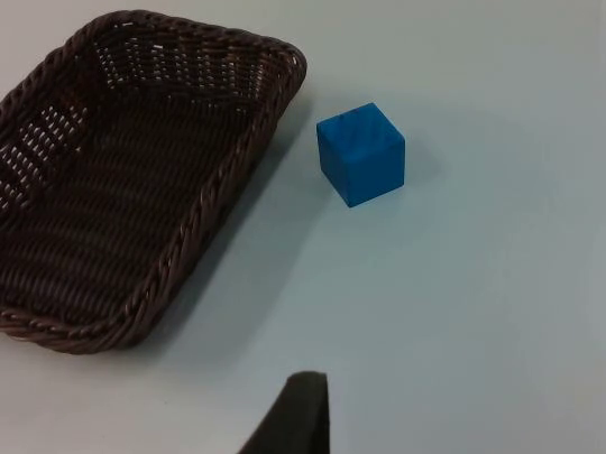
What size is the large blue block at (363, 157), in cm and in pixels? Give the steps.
True span ≈ 6.5 cm
Edges: (345, 112), (379, 194)
Span in the image = √((379 - 345)² + (194 - 112)²) = 89 px
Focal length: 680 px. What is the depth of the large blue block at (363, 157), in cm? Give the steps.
Depth = focal length · true span / span in the image = 680 · 6.5 / 89 = 49.7 cm
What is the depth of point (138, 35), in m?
0.562
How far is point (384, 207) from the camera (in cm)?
51.0
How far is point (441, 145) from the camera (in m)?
0.552
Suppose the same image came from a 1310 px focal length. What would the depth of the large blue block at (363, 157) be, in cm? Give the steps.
Depth = focal length · true span / span in the image = 1310 · 6.5 / 89 = 95.7 cm
